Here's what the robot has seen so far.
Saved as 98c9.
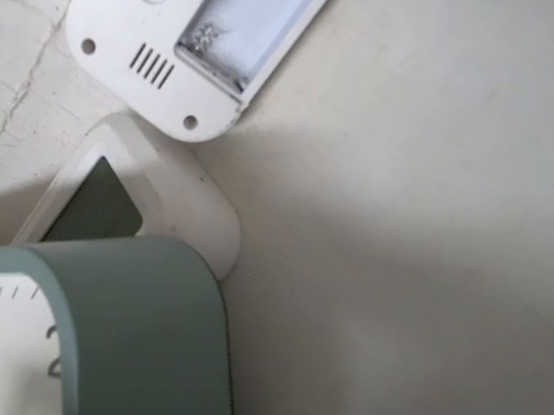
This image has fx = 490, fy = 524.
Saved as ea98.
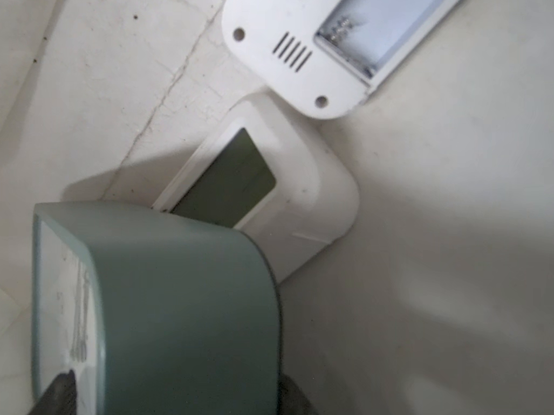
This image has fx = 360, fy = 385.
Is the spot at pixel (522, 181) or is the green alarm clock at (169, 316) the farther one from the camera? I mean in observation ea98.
spot at pixel (522, 181)
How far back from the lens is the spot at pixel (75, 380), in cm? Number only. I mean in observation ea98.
8.8
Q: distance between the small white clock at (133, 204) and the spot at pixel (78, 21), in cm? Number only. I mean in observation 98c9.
3.8
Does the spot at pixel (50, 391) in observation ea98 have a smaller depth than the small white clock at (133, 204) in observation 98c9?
yep
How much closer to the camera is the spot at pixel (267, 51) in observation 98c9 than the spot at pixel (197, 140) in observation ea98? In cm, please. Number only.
2.4
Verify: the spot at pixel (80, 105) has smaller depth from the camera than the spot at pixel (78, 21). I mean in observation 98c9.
nope
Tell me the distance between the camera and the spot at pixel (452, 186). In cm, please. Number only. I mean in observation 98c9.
10.1
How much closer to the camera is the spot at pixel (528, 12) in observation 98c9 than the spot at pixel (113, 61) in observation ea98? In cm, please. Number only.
2.1
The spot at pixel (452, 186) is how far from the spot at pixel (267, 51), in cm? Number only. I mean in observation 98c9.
4.1
